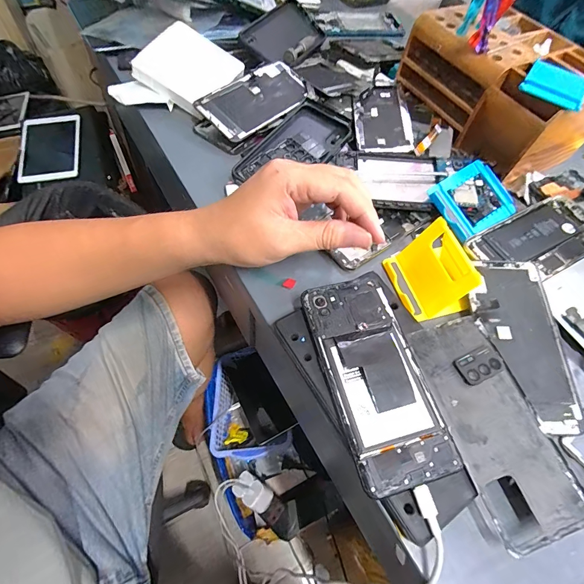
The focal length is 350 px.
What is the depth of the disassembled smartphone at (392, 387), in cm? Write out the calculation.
Edges: (343, 282), (417, 487)
Real span parallel to the image plane ≈ 16.7 cm
Apparent span = √((417 − 343)² + (487 − 282)²) = 218 px
Depth = focal length × real span / apparent span = 350 × 16.7 / 218 = 26.8 cm
